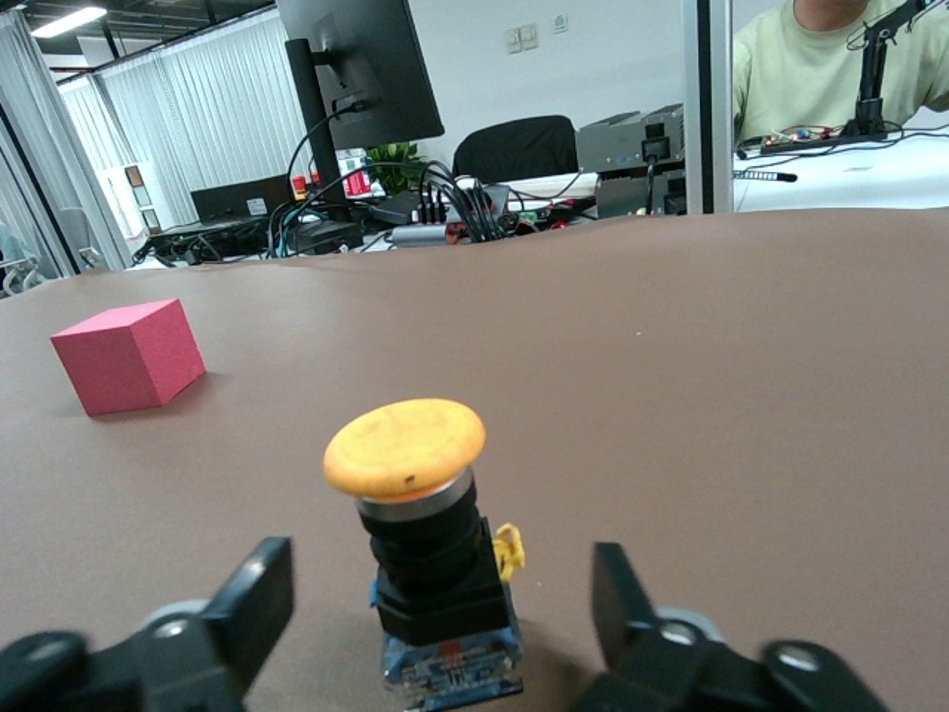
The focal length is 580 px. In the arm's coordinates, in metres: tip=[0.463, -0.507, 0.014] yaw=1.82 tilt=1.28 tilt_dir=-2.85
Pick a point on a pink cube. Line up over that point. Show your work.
Pink cube: pixel (129, 356)
Spot straight below the gripper: (443, 579)
Offset right in the picture ~ -0.216 m
Offset up in the picture ~ 0.219 m
Picture right, in the arm's axes = (cos(yaw), sin(yaw)) = (cos(1.82), sin(1.82)) = (-0.247, 0.969)
Picture up, in the arm's axes = (-sin(yaw), cos(yaw)) = (-0.969, -0.247)
Move = offset right * picture right + offset up * picture up = -0.216 * (-0.247, 0.969) + 0.219 * (-0.969, -0.247) = (-0.159, -0.263) m
Goal = tip + move = (0.463, -0.507) + (-0.159, -0.263) = (0.304, -0.770) m
Distance to move = sqrt((-0.159)**2 + (-0.263)**2) = 0.307 m
Lined up already (within 0.02 m)? 0.307 >= 0.02, so no
